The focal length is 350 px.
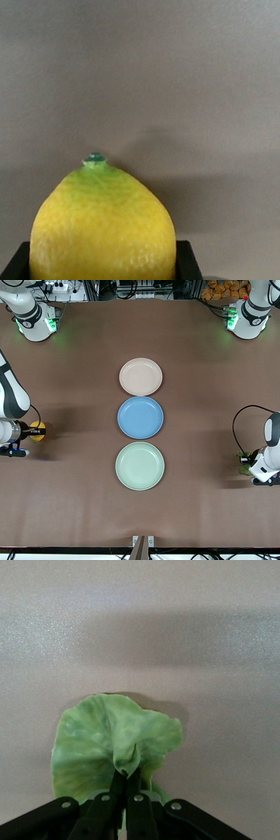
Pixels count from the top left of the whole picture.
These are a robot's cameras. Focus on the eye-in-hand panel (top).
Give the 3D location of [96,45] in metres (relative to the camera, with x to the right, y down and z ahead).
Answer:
(-0.017, -0.038, 0.137)

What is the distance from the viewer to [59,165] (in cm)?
16.3

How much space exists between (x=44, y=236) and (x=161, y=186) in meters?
0.06

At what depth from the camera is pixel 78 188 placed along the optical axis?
131 mm

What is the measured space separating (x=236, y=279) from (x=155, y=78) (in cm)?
11.7

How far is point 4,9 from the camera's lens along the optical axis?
0.436 ft

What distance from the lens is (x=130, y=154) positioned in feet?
0.52

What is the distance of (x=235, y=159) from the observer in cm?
15.5

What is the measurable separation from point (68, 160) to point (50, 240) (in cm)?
4.7

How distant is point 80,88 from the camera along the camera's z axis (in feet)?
0.48

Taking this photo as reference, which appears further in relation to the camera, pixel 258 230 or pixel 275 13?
pixel 258 230

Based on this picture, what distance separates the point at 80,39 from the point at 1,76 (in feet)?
0.13

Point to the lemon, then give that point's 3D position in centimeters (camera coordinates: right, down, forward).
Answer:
(102, 256), at (-1.3, 3.8, 11.5)

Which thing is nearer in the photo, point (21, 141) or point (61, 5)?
point (61, 5)

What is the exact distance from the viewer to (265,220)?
168 mm

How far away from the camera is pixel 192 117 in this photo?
5.80 inches

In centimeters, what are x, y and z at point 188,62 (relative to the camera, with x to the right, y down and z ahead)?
(1.9, -3.1, 13.7)

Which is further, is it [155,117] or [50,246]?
[155,117]
